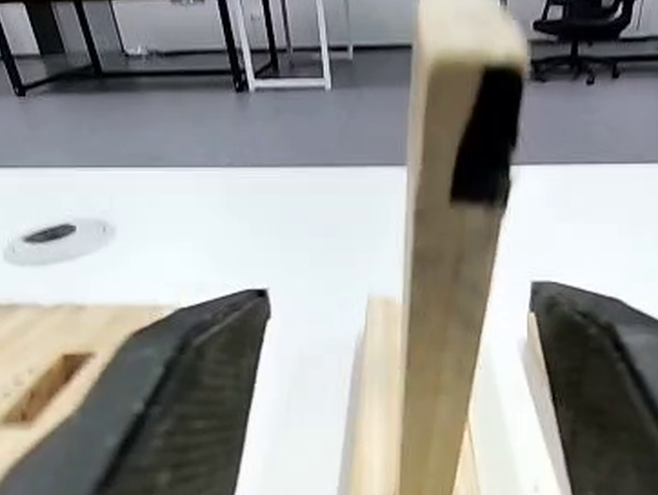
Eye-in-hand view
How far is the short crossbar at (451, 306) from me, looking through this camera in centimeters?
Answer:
7.7
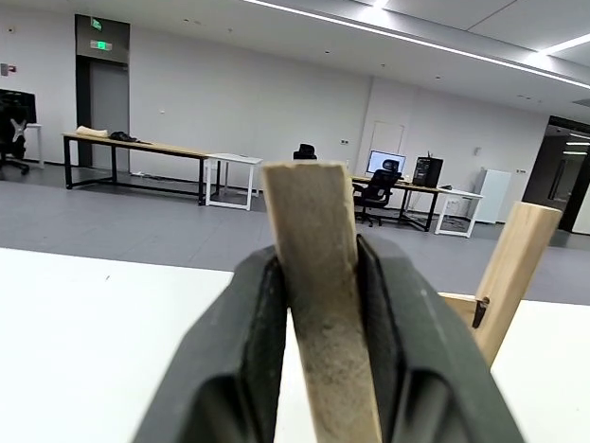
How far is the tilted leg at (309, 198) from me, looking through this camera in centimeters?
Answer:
7.9
